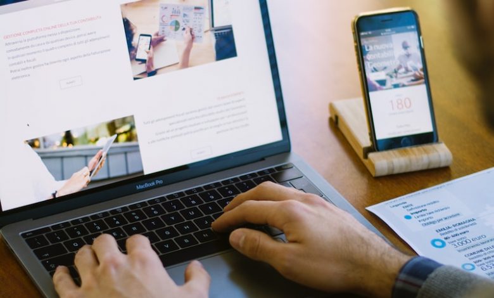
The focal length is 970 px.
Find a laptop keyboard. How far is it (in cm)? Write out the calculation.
Pixel: (160, 222)
Endpoints: (33, 252), (312, 186)
Size in the image = √((312 − 33)² + (252 − 186)²) = 287 px
Actual size ≈ 25.4 cm
Distance from the camera = focal length × actual size / size in the image = 970 × 25.4 / 287 = 85.8 cm
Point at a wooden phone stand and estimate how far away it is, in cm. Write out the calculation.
Pixel: (384, 159)
Endpoints: (329, 112), (448, 165)
Size in the image = √((448 − 329)² + (165 − 112)²) = 130 px
Actual size ≈ 12.7 cm
Distance from the camera = focal length × actual size / size in the image = 970 × 12.7 / 130 = 94.8 cm
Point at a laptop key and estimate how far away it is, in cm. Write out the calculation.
Pixel: (194, 252)
Endpoints: (161, 261), (228, 243)
Size in the image = √((228 − 161)² + (261 − 243)²) = 69 px
Actual size ≈ 5.9 cm
Distance from the camera = focal length × actual size / size in the image = 970 × 5.9 / 69 = 82.9 cm
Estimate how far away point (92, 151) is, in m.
0.879
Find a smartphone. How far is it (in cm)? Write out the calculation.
Pixel: (394, 78)
Endpoints: (382, 11), (405, 146)
Size in the image = √((405 − 382)² + (146 − 11)²) = 137 px
Actual size ≈ 13.3 cm
Distance from the camera = focal length × actual size / size in the image = 970 × 13.3 / 137 = 94.2 cm
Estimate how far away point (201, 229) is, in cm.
85.7
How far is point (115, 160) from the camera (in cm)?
88.8
